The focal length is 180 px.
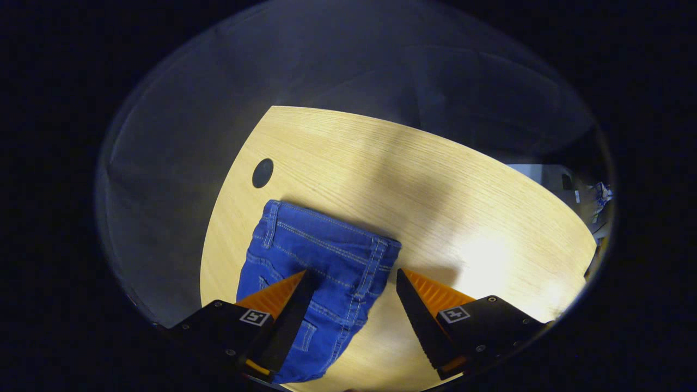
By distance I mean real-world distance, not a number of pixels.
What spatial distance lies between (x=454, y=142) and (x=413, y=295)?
0.517ft

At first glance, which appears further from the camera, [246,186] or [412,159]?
[246,186]

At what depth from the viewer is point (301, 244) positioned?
6.29 inches

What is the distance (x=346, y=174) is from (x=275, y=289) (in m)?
0.144

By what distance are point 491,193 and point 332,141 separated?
0.189 metres

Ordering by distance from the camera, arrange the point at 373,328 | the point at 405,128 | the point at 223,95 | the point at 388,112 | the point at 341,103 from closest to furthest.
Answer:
the point at 373,328 < the point at 405,128 < the point at 223,95 < the point at 341,103 < the point at 388,112

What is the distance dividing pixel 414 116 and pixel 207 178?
0.589 m

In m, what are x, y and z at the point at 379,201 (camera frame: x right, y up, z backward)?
(0.028, -0.001, -0.163)

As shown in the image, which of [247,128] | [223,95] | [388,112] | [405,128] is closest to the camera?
[405,128]

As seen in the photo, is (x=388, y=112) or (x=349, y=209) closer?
(x=349, y=209)

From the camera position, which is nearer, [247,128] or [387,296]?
[387,296]

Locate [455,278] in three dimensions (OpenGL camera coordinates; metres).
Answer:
(0.090, -0.075, -0.114)

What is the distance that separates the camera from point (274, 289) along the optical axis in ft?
0.340

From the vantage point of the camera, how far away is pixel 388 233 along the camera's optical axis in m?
0.152

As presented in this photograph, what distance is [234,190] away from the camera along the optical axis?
291 millimetres

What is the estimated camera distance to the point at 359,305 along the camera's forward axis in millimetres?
126

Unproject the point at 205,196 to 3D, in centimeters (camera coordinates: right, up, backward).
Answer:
(-32.1, 1.1, -29.1)

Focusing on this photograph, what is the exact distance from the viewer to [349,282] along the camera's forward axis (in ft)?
0.426

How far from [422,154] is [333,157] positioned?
10.1 cm

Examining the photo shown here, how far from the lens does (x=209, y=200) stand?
1.013 feet

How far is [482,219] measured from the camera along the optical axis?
11.6cm

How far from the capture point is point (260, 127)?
311 mm
